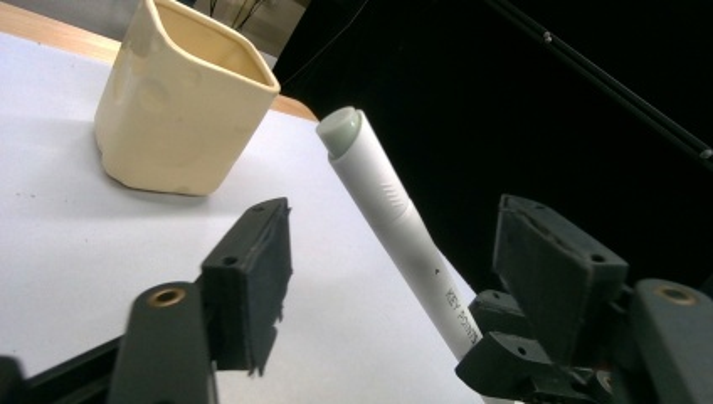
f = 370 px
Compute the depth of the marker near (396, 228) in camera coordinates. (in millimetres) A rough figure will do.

93 millimeters

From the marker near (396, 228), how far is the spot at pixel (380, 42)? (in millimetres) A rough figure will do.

1510 millimeters

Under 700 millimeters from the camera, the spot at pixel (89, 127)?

yes

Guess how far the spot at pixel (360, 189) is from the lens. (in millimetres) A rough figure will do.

88 millimeters

